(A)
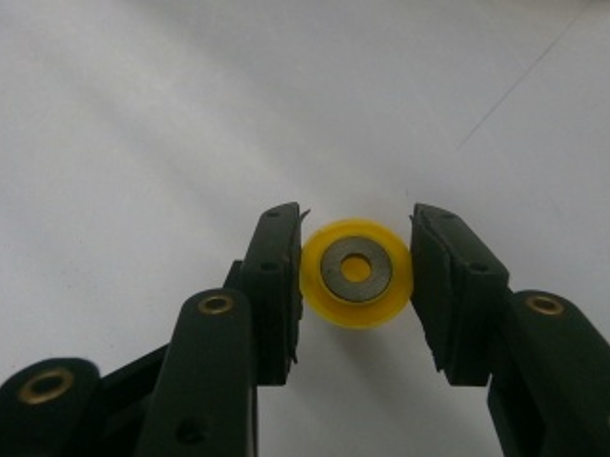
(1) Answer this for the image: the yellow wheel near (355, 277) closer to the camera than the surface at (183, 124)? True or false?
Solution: true
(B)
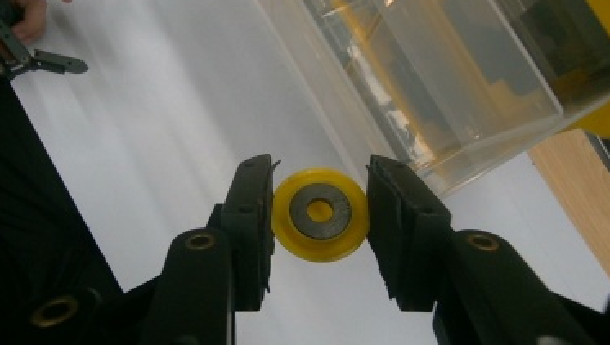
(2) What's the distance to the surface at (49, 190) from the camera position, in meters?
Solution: ~0.444 m
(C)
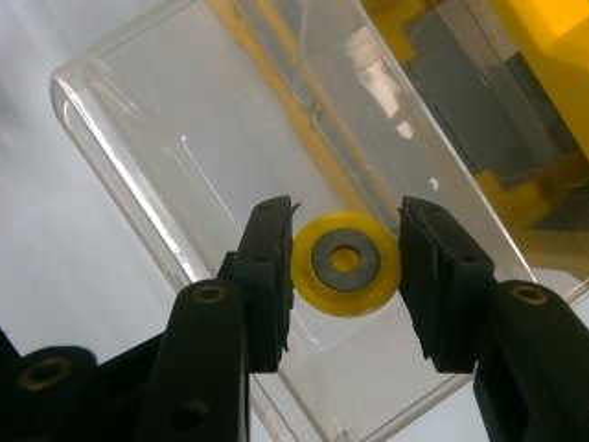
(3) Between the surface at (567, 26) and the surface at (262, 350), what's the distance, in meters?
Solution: ~0.100 m
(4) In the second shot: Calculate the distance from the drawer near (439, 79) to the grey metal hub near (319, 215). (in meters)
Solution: ~0.140 m
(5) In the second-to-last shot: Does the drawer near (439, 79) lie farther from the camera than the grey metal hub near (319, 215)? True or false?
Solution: true
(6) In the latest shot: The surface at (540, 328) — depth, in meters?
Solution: ~0.060 m
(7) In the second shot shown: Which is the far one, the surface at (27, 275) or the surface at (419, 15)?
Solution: the surface at (27, 275)
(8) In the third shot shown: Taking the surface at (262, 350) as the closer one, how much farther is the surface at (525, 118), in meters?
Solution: ~0.110 m
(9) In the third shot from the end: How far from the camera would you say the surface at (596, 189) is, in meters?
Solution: ~0.144 m
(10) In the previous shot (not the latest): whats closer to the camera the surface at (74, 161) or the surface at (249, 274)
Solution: the surface at (249, 274)
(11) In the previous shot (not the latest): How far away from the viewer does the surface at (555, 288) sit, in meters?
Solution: ~0.432 m
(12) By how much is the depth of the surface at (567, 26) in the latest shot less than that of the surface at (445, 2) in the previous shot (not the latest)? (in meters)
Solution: 0.078 m
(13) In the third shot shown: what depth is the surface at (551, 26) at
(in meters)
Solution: ~0.090 m
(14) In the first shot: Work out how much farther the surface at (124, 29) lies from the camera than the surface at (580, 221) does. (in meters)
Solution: ~0.058 m
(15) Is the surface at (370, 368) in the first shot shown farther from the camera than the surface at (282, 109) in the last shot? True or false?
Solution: false
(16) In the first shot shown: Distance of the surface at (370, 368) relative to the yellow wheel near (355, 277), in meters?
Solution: ~0.047 m
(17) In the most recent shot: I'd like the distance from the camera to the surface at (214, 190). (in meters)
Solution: ~0.386 m
